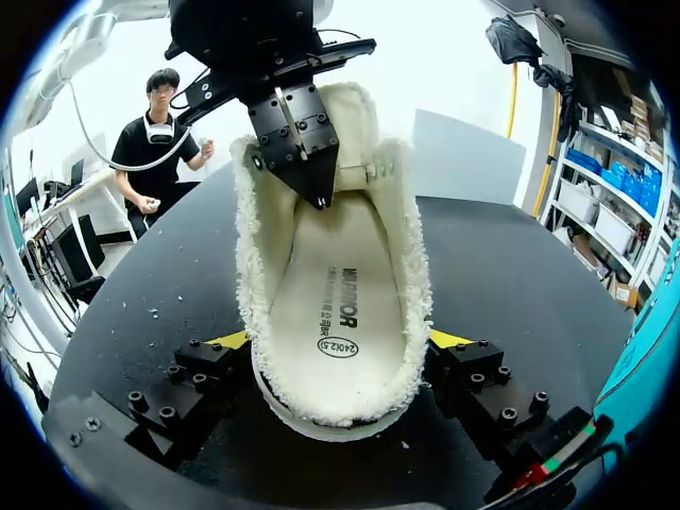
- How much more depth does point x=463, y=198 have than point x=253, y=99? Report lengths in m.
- 0.257 m
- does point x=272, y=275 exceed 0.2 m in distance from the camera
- No
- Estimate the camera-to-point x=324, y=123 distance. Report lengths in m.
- 0.112 m
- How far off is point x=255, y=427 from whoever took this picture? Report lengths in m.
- 0.075 m
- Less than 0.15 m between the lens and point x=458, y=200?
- No
